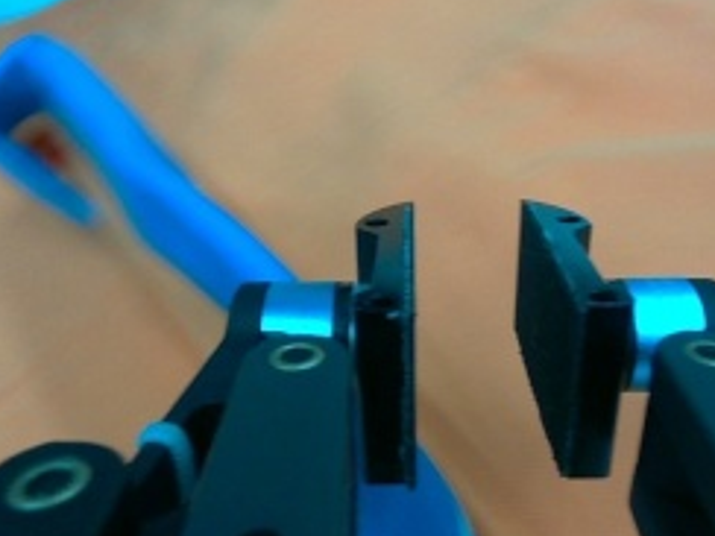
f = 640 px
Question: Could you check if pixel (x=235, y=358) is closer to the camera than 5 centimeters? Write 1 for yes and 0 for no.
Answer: 0

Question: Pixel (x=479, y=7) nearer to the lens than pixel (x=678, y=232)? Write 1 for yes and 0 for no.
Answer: 0

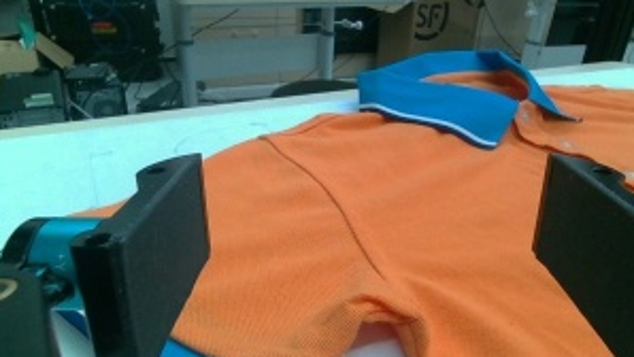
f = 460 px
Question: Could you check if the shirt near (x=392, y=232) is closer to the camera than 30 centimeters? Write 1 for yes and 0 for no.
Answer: 1

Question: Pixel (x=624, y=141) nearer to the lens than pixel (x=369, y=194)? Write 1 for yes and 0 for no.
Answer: 0

